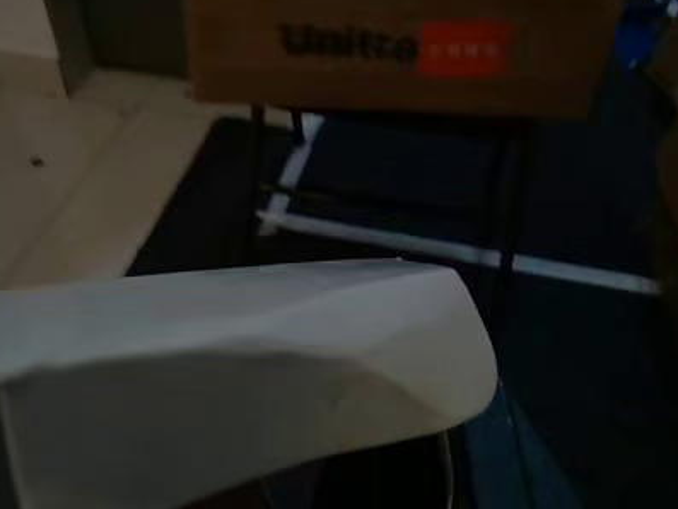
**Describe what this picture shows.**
A large white rounded shape fills the foreground of a dim scene, with a brown panel bearing dark lettering and a red label above thin dark legs, and a dark floor area marked with white lines behind it.

**Let me know the depth of the point at [202, 414]. Reply in plain English.**
In this image, the depth of the point at [202, 414] is roughly 6.8 cm.

**Straight-line distance, the spot at pixel [164, 381] to the point at [441, 46]? Reply in plain English.**
Measured in 3D, the distance from the spot at pixel [164, 381] to the point at [441, 46] is 74.7 cm.

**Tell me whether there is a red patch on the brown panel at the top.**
Yes, there is a red patch on the brown panel.

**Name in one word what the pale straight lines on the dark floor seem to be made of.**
Tape

**depth of the spot at pixel [164, 381]
Reply in plain English.**
The estimated depth of the spot at pixel [164, 381] from the camera is 6.6 cm.

